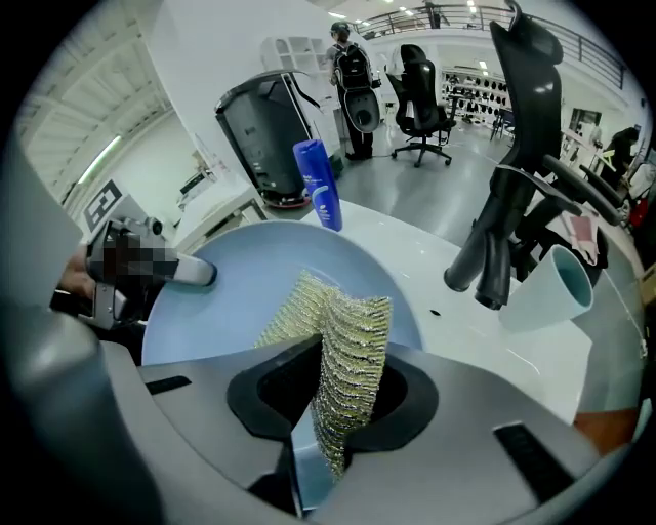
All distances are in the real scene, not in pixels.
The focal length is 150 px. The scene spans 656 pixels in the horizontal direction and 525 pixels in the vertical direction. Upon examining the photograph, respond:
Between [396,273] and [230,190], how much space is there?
2.691 feet

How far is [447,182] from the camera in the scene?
3.686 ft

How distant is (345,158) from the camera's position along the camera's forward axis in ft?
5.588

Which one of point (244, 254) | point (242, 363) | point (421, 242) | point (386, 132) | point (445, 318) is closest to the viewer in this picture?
point (242, 363)

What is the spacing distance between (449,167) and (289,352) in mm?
1950

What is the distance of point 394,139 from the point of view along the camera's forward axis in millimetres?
1745

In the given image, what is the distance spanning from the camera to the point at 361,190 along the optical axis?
1298 mm

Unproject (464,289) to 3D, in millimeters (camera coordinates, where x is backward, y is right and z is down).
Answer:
(-197, 199, 43)

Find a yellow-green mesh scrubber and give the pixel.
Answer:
(343, 354)

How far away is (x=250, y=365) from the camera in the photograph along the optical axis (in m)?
0.062

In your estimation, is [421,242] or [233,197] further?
[233,197]

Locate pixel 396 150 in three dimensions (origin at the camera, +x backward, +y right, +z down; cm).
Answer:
(-146.4, 68.0, -125.9)

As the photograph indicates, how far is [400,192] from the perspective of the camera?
117.3 cm

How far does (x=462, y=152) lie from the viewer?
139.1 cm

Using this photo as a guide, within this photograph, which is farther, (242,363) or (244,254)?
(244,254)

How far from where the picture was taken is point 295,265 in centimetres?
15.5

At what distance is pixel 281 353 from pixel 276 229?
0.113 m

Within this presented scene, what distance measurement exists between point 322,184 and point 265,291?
0.187 meters
